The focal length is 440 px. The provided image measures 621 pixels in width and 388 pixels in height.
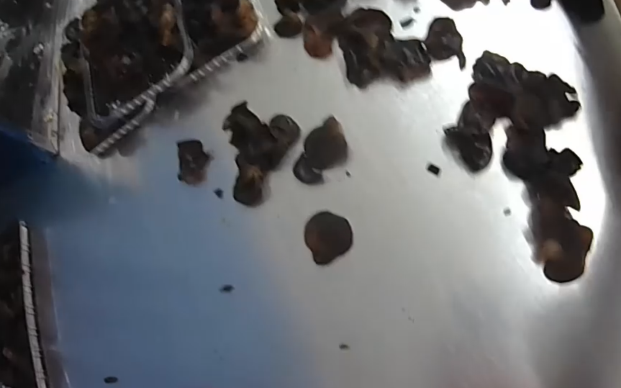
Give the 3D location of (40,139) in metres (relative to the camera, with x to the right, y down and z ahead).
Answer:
(-0.327, -0.052, 0.455)

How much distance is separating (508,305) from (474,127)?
0.137 metres

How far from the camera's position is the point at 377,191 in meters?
0.345

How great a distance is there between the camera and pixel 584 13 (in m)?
0.315

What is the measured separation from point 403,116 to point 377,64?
51 millimetres

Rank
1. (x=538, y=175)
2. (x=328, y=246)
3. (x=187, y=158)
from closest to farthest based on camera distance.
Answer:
(x=538, y=175), (x=328, y=246), (x=187, y=158)

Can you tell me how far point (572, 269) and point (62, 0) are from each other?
0.708 metres

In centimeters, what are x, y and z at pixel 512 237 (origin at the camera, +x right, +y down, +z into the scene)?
(14.8, 3.5, 30.3)

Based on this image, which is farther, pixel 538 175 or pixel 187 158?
pixel 187 158

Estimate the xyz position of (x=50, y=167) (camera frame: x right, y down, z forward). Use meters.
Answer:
(-0.321, -0.022, 0.476)

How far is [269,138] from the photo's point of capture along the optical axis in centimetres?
37.1

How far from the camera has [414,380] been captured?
1.010 ft

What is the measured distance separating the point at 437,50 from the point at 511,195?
0.137 meters

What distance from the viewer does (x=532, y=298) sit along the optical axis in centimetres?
28.9

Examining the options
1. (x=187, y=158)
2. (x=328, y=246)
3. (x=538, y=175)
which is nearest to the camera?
(x=538, y=175)

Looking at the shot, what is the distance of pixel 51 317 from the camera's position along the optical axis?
43.4 centimetres

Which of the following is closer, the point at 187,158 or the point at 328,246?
the point at 328,246

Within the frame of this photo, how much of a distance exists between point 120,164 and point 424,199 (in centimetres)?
31.1

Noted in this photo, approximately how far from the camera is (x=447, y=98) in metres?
0.345

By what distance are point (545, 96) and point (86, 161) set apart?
18.41 inches

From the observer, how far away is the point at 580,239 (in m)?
0.276

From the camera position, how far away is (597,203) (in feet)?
1.009
